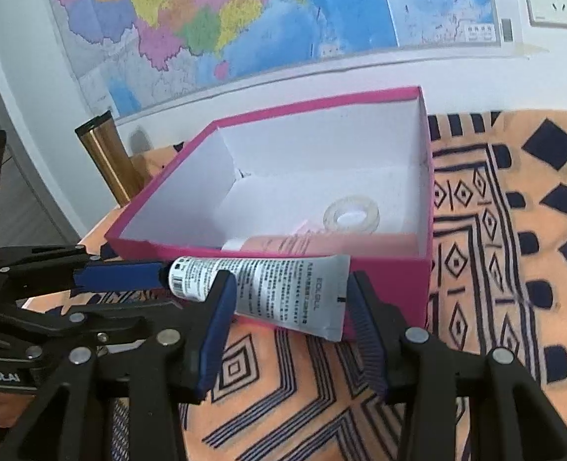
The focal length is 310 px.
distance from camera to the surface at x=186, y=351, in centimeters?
I'd estimate 7.5cm.

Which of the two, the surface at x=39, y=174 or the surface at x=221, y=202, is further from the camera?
the surface at x=39, y=174

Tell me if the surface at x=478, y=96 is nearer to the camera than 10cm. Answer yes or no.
no

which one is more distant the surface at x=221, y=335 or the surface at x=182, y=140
The surface at x=182, y=140.

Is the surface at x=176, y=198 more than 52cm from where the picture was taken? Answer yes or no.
no

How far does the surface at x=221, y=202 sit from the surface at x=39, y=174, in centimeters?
approx 128.3cm

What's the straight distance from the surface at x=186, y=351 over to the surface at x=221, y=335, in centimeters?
I get 1.7cm.

